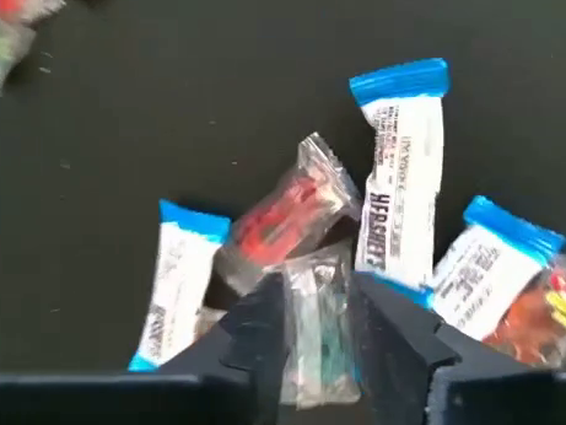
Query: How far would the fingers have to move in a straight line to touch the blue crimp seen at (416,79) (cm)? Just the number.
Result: 7.0
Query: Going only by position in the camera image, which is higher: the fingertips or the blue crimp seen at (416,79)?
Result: the blue crimp seen at (416,79)
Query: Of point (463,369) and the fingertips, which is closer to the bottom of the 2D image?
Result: point (463,369)
